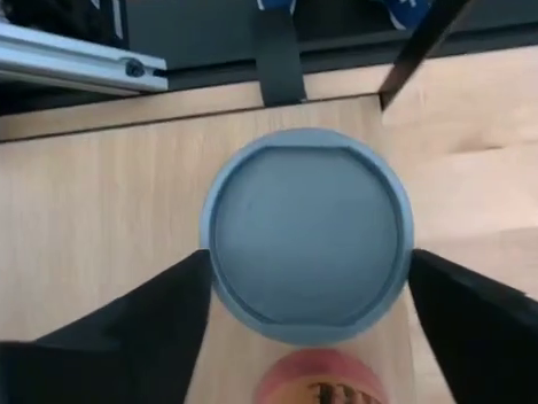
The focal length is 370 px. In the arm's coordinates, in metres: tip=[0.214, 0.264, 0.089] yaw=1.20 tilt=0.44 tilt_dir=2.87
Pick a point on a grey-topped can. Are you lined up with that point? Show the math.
Grey-topped can: pixel (306, 234)
Where the gripper would land: (316, 263)
Gap right in the picture ≈ -0.002 m
Gap up in the picture ≈ 0.009 m
Picture right, in the arm's axes = (cos(yaw), sin(yaw)) = (cos(1.20), sin(1.20)) = (0.362, 0.932)
Picture up, in the arm's axes = (-sin(yaw), cos(yaw)) = (-0.932, 0.362)
Move = gap right · picture right + gap up · picture up = -0.002 · (0.362, 0.932) + 0.009 · (-0.932, 0.362) = (-0.009, 0.001) m
Goal = tip + move = (0.214, 0.264) + (-0.009, 0.001) = (0.205, 0.265) m
Length of the move = √((-0.009)² + 0.001²) = 0.009 m
Lined up (within 0.02 m)? 0.009 < 0.02, so yes
